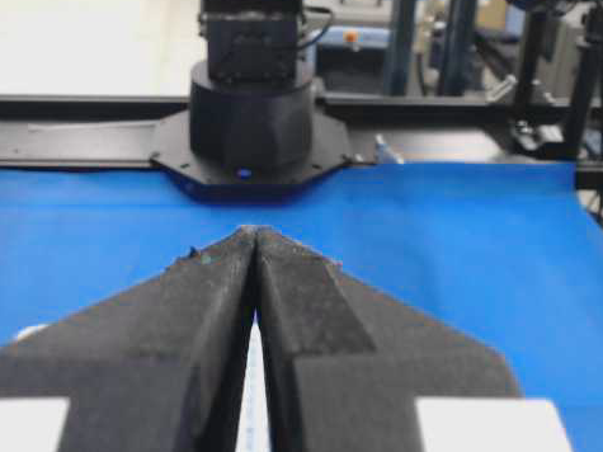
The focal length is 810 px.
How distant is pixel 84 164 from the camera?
0.795m

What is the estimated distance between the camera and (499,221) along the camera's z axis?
0.737 m

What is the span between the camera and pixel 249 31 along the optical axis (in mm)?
726

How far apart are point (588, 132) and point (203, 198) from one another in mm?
425

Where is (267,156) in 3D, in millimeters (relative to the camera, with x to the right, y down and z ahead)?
(-32, -65, 771)

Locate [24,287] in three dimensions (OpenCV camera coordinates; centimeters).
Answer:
(-4.1, 0.9, 12.0)

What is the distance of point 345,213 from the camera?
29.19 inches

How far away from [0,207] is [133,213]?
125 millimetres

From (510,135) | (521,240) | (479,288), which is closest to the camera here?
(479,288)

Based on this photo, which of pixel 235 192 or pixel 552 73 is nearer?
pixel 235 192

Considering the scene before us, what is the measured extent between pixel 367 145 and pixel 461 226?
17.9 cm

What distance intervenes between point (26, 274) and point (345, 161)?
67.8 cm

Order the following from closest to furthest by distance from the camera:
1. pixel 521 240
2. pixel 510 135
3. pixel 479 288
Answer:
pixel 479 288, pixel 521 240, pixel 510 135

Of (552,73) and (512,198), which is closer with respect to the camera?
(512,198)

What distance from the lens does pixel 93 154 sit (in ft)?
2.717

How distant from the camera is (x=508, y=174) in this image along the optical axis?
78.5cm

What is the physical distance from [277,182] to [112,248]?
16.5cm

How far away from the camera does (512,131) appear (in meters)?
0.900

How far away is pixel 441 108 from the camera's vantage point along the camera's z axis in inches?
36.75

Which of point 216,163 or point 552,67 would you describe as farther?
point 552,67

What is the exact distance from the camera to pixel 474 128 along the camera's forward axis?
0.918 metres

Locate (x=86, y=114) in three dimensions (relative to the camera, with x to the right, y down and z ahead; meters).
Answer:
(-0.239, -0.124, 0.896)

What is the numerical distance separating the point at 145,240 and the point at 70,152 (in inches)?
7.43
